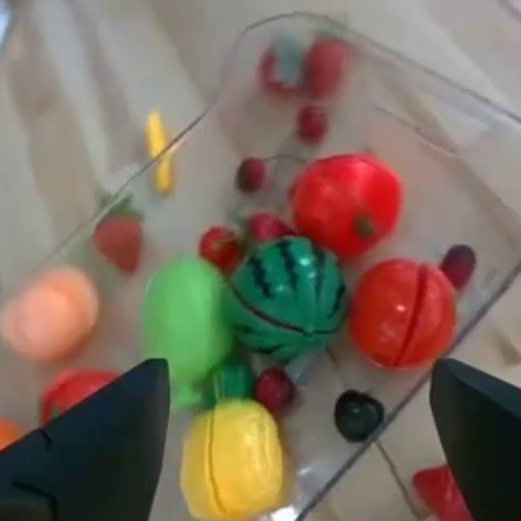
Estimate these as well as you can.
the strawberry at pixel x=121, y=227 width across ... 32 mm.
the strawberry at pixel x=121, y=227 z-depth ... 327 mm.
